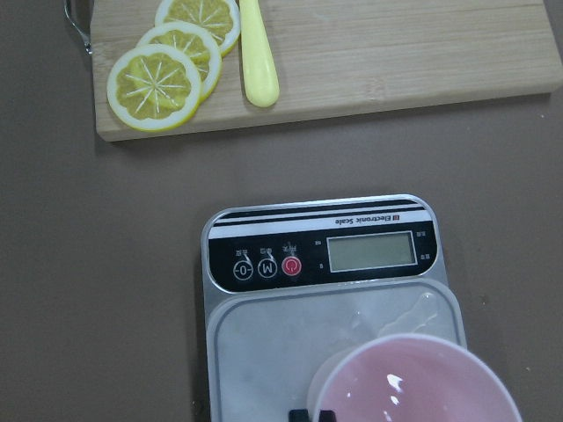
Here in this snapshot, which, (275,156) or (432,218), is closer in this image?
(432,218)

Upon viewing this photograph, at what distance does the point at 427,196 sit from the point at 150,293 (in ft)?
0.64

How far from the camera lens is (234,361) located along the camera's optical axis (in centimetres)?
21.8

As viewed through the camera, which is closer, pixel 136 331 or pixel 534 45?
pixel 136 331

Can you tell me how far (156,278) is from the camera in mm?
259

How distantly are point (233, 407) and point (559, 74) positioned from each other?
314 mm

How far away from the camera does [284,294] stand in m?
0.23

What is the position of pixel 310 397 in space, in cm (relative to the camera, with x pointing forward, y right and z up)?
(20.8, 1.5, -9.4)

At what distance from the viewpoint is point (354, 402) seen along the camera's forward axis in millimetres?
214

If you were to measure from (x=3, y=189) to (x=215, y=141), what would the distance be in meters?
0.14

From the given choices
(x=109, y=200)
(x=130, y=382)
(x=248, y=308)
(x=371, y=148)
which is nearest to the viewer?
(x=248, y=308)

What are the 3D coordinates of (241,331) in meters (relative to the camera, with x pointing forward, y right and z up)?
(0.221, -0.022, -0.064)

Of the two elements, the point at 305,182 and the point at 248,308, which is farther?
the point at 305,182

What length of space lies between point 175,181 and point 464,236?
0.20 metres

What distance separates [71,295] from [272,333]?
13.0 centimetres

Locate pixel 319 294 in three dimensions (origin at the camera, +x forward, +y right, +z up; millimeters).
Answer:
(228, 21, -46)

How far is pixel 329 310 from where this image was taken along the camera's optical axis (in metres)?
0.23

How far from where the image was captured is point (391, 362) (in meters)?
0.21

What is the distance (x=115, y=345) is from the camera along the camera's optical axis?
249 millimetres

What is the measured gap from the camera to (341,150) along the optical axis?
0.29 metres

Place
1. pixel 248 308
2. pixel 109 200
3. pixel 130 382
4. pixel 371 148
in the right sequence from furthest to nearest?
1. pixel 371 148
2. pixel 109 200
3. pixel 130 382
4. pixel 248 308

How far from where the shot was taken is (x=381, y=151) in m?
0.29

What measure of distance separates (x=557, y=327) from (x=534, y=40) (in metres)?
0.20
